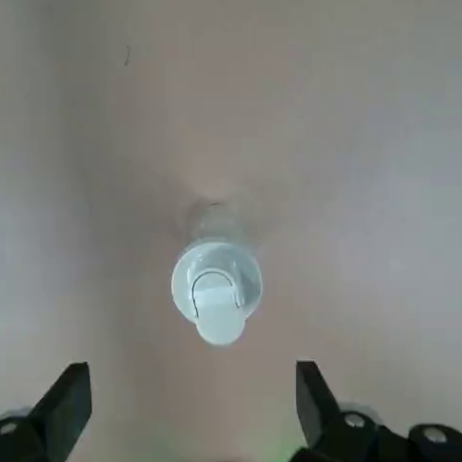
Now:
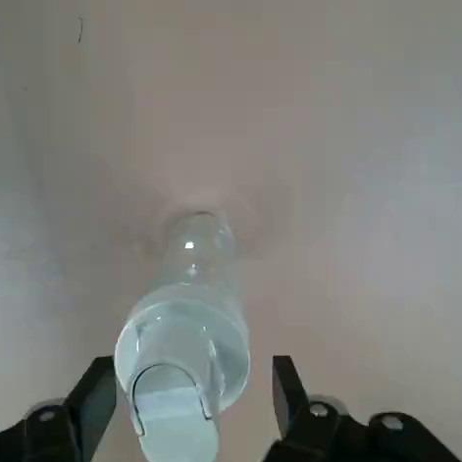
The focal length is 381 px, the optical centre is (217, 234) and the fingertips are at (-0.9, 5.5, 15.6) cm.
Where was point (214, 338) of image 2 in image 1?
[239, 267]
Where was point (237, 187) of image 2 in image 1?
[245, 183]
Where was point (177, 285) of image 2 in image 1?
[212, 236]
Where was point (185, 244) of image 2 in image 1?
[205, 225]
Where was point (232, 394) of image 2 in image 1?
[249, 307]
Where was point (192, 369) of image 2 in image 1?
[229, 275]
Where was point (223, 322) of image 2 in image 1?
[244, 257]
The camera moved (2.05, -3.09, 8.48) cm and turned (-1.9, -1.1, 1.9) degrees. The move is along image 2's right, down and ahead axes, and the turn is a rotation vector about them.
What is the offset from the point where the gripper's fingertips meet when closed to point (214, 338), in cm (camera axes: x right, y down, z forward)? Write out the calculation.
Same point in image 1: (239, 267)
Lens distortion: small
Without the rotation = (239, 267) rotated by (1.9, 1.1, -1.9) degrees = (247, 253)
Parallax in y = 253 - 338 = -85 px
Pixels from centre = 253 - 234 = 19 px
Depth = (focal length * move down - pixels from centre * move ahead) / parallax = (381 * (-3.09) - 19 * 8.48) / (-85) = (-1177.29 - 161.12) / (-85) = -1338.41 / (-85) = 15.7 cm
Right of the camera = (x - centre x) * depth / focal length = (214 - 217) * 15.7 / 381 = -0.1 cm
Down from the camera = (y - centre y) * depth / focal length = (338 - 234) * 15.7 / 381 = 4.3 cm
From the fingertips = (right, down, depth) - fingertips = (-0.1, 4.3, 15.7) - (-0.9, 5.5, 15.6) = (0.8, -1.2, 0.1) cm
Between the fingers? maybe
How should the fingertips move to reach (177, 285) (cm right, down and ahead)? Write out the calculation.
Same point in image 1: (212, 236)
Lens distortion: small
Without the rotation = (212, 236) rotated by (1.9, 1.1, -1.9) degrees = (219, 223)
Parallax in y = 223 - 285 = -62 px
Pixels from centre = 223 - 234 = -11 px
Depth = (focal length * move down - pixels from centre * move ahead) / parallax = (381 * (-3.09) - (-11) * 8.48) / (-62) = (-1177.29 - (-93.28)) / (-62) = -1084.01 / (-62) = 17.5 cm
Right of the camera = (x - centre x) * depth / focal length = (177 - 217) * 17.5 / 381 = -1.8 cm
Down from the camera = (y - centre y) * depth / focal length = (285 - 234) * 17.5 / 381 = 2.3 cm
From the fingertips = (right, down, depth) - fingertips = (-1.8, 2.3, 17.5) - (-0.9, 5.5, 15.6) = (-0.9, -3.2, 1.9) cm
Between the fingers? no
